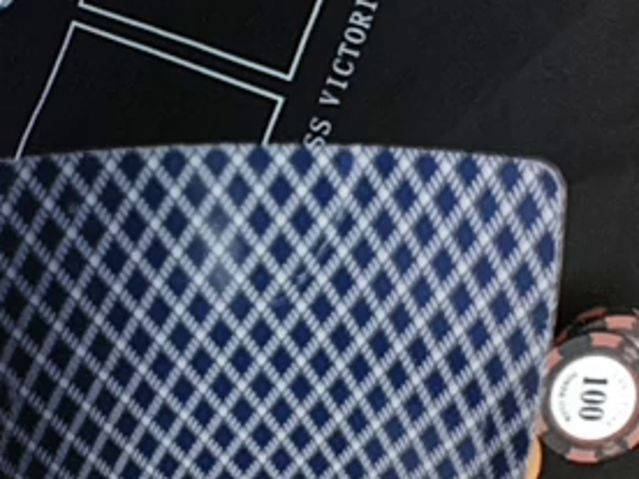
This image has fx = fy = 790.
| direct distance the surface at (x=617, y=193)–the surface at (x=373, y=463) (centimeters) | 19.6 |
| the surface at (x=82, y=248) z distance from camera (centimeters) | 7.1 |
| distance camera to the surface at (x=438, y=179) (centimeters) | 6.9 |
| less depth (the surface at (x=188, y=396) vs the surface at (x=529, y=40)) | surface at (x=188, y=396) |
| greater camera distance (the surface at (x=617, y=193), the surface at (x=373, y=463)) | surface at (x=617, y=193) |
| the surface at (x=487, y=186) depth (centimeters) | 6.9 |
